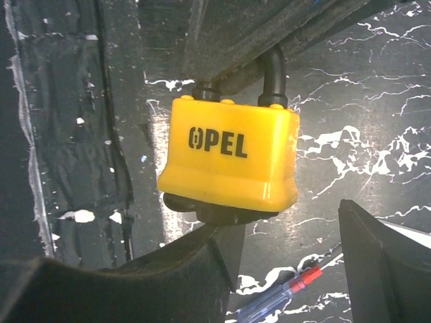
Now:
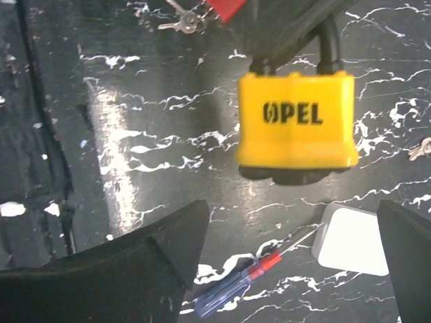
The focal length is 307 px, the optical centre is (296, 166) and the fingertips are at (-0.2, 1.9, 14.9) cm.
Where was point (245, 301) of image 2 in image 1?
[286, 315]
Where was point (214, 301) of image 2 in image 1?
[255, 313]
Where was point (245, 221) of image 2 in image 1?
[287, 234]
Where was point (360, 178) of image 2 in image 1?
[401, 194]
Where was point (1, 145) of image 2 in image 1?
[78, 159]
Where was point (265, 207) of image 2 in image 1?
[307, 221]
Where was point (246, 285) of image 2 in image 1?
[287, 298]
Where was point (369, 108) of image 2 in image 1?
[410, 124]
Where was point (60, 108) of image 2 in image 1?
[126, 127]
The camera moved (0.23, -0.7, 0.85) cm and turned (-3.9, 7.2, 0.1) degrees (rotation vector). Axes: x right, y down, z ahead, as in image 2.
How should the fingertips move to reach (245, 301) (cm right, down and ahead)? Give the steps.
Match in image 1: (286, 315)
Lens distortion: small
Corrected for the turn = (286, 315) rotated by (3.9, -7.2, -0.1) degrees = (248, 292)
Shift in y = 292 − 301 = -9 px, too small to triangulate
Depth ≈ 34.3 cm
Right of the camera = (x − centre x) × depth / focal length = (245 − 296) × 34.3 / 307 = -5.7 cm
Down from the camera = (y − centre y) × depth / focal length = (301 − 166) × 34.3 / 307 = 15.1 cm
From the fingertips = (right, down, depth) − fingertips = (-5.7, 15.1, 34.3) − (-0.2, 1.9, 14.9) = (-5.5, 13.2, 19.4) cm
If I closed now, would that point be between the fingertips? no
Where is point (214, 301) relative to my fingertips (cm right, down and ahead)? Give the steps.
Match in image 1: (255, 313)
Lens distortion: small
Corrected for the turn = (255, 313) rotated by (3.9, -7.2, -0.1) degrees = (217, 291)
Shift in y = 291 − 301 = -10 px
Pixels from centre = 291 − 166 = 125 px
Depth = (focal length × move down − pixels from centre × move ahead) / shift = (307 × (-0.7) − 125 × 0.85) / (-10) = (-214.9 − 106.25) / (-10) = -321.15 / (-10) = 32.1 cm
Right of the camera ≈ -8.7 cm
Down from the camera ≈ 14.2 cm
From the fingertips = (right, down, depth) − fingertips = (-8.7, 14.2, 32.1) − (-0.2, 1.9, 14.9) = (-8.5, 12.3, 17.2) cm
If I closed now, would that point be between the fingertips? no
